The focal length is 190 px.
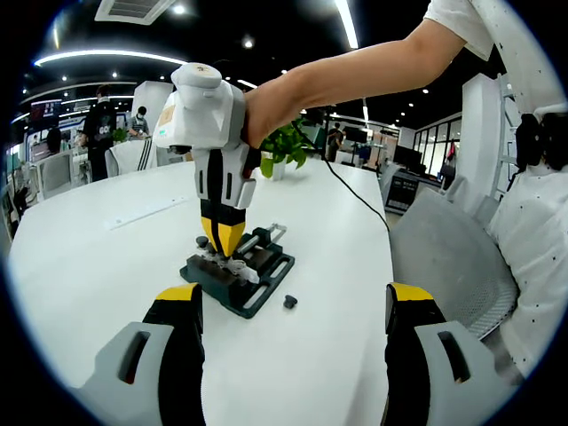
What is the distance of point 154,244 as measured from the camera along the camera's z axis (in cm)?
29.6

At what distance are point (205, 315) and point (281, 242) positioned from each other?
0.735ft

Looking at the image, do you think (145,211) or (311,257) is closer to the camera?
(311,257)

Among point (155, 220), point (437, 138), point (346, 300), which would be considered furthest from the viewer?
point (437, 138)

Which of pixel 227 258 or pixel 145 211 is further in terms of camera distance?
pixel 145 211

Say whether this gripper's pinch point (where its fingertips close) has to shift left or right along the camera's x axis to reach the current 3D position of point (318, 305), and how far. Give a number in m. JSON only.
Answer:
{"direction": "right", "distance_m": 0.036}

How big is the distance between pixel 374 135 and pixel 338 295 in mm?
6782

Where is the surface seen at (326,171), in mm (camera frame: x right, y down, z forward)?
(258, -253, 1325)

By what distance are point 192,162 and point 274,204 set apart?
84.3 centimetres

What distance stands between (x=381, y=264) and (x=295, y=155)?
25.70 inches

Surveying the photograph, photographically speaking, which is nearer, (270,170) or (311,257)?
(311,257)

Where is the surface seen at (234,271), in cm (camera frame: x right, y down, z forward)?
(-7.0, 8.1, 21.9)

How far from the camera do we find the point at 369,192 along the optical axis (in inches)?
35.99

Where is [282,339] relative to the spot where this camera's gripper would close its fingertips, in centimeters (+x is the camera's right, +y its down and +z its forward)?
(-1.3, 9.7, 6.4)

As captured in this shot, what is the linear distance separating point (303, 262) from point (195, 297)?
26.1cm

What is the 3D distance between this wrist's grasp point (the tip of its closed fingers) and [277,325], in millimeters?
123

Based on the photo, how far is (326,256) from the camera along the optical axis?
0.355 m

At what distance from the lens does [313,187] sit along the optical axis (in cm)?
85.6

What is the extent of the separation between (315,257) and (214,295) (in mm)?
202

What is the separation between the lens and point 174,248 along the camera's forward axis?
30.2cm

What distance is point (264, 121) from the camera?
0.167 metres

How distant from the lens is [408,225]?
41.4 centimetres

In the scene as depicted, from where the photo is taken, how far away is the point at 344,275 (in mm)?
305

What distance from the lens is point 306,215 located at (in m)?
0.541

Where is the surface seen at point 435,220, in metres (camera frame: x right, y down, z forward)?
(0.316, 0.030, 0.320)

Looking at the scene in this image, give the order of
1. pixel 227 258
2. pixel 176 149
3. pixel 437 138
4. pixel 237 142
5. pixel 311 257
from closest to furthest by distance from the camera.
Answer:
1. pixel 176 149
2. pixel 237 142
3. pixel 227 258
4. pixel 311 257
5. pixel 437 138

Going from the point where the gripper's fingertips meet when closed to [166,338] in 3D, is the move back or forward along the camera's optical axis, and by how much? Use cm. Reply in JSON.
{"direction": "back", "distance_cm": 7.0}
